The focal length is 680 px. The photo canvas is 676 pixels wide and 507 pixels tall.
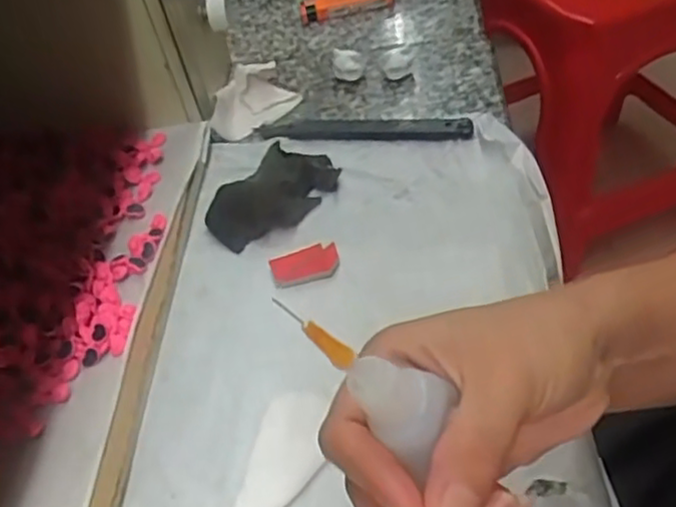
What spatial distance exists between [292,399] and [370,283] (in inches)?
3.55

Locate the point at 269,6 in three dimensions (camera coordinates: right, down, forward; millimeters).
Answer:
(-63, -228, 632)

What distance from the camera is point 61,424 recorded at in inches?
12.88

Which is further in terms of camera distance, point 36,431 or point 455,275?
point 455,275

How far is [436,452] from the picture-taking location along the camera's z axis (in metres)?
0.19

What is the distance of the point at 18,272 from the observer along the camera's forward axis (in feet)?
1.25

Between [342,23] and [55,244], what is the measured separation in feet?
1.06

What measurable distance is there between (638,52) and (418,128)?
2.576ft

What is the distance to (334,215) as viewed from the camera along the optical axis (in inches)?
16.51

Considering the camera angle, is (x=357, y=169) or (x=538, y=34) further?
(x=538, y=34)

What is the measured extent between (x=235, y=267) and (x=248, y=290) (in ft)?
0.07

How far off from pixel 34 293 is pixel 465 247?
24.4 cm

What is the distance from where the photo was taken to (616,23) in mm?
1073

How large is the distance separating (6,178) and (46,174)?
26 mm

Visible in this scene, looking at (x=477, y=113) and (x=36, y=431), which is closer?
(x=36, y=431)

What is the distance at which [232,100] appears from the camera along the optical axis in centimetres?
50.6

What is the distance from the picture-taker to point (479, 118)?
1.539 feet

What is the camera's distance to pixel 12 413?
12.96 inches

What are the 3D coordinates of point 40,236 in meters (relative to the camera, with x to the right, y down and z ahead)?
(-0.179, -0.010, 0.400)

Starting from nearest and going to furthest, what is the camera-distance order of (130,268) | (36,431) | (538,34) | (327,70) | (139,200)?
1. (36,431)
2. (130,268)
3. (139,200)
4. (327,70)
5. (538,34)

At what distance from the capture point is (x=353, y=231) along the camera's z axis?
0.41 meters

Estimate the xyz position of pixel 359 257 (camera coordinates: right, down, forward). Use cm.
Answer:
(1.2, 0.2, 39.4)

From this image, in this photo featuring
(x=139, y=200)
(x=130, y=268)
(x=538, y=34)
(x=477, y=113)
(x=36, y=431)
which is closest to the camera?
(x=36, y=431)
